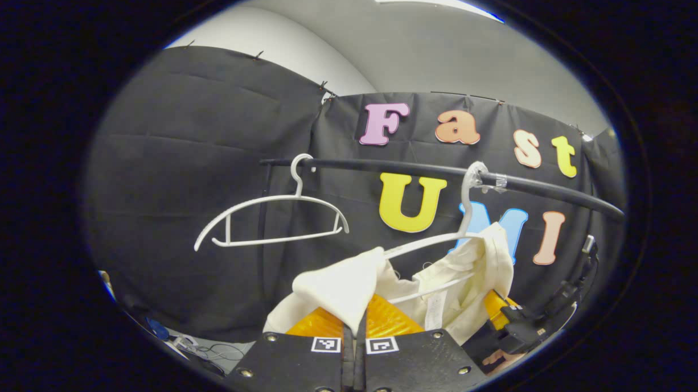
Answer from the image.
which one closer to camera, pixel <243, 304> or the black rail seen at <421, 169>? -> I'd say the black rail seen at <421, 169>.
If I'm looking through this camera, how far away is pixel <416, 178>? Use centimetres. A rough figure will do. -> I'd say 85 cm.
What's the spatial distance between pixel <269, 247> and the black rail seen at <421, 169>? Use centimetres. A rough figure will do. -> Close to 101 cm.
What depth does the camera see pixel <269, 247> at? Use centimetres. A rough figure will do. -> I'd say 97 cm.
